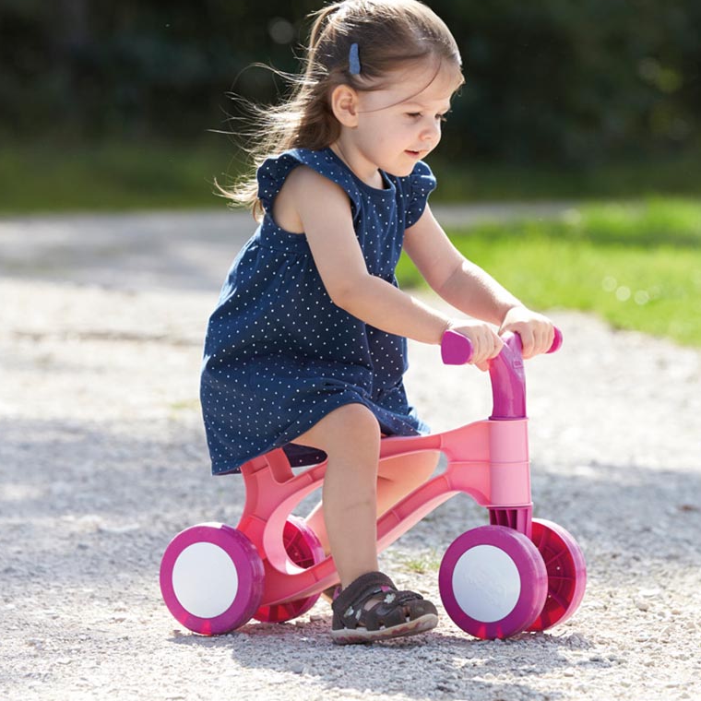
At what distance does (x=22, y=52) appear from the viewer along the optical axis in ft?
152

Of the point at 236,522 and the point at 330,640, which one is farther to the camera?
the point at 236,522

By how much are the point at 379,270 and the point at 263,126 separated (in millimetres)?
424

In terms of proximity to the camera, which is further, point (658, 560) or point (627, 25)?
point (627, 25)

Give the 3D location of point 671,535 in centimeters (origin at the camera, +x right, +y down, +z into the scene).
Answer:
(84, 48, 823)

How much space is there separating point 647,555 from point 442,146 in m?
41.9

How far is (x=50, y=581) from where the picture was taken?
7140 millimetres

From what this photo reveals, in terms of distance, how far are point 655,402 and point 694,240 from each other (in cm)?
1174

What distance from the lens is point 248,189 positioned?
6.48 m

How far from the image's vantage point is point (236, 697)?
5.36m

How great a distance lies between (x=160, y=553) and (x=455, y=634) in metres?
1.52

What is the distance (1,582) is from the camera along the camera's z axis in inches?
279

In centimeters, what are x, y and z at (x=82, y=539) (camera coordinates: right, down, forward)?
(-67, 47, 794)

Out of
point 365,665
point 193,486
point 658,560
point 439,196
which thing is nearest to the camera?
point 365,665

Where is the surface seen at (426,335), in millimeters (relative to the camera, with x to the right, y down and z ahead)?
(145, -29, 5991)

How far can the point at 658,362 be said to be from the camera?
13.9 meters

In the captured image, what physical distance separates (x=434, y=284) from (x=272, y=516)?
64 cm

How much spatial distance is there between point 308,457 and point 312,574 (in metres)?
0.28

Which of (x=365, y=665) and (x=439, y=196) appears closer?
(x=365, y=665)

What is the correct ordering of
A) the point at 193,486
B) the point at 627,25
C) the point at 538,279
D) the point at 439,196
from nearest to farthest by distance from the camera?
1. the point at 193,486
2. the point at 538,279
3. the point at 439,196
4. the point at 627,25

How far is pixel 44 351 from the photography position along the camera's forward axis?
45.7 feet

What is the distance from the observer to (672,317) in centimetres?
1600

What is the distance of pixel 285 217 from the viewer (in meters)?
6.27
